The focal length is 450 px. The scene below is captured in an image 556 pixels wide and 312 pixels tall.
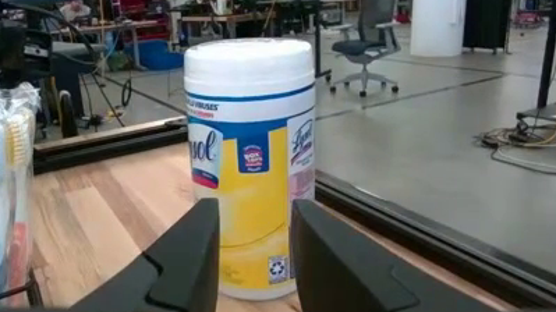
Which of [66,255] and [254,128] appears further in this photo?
[66,255]

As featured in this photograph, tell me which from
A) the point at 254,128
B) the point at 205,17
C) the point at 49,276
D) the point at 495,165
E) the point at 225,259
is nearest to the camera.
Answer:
the point at 254,128

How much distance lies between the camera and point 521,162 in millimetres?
3211

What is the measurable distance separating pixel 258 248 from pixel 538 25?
8240 millimetres

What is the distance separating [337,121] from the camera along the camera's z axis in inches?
161.28

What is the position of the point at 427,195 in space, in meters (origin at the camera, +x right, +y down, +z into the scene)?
(0.829, 0.223, 2.720)

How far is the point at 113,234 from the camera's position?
50.1 centimetres

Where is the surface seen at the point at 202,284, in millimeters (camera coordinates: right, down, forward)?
(-13, 21, 74)

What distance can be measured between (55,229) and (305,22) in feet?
16.302

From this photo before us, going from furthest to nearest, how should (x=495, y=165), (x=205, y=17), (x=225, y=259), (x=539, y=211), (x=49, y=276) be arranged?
(x=205, y=17)
(x=495, y=165)
(x=539, y=211)
(x=49, y=276)
(x=225, y=259)

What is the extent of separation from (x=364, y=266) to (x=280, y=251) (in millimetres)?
315

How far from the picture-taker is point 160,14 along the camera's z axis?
5.587 meters

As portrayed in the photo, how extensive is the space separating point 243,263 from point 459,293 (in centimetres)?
32.6

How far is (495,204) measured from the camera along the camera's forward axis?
2.645 metres

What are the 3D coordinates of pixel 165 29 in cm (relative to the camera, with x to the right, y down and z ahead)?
(-149.0, -165.7, 571.8)

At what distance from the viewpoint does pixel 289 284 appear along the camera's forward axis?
0.395 meters

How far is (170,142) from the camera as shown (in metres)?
0.809

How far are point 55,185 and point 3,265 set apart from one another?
42.2cm

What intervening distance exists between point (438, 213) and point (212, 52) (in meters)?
2.377

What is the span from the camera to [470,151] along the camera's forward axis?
341.1 cm

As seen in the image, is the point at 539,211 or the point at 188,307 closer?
the point at 188,307

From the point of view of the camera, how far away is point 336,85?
542.0 cm
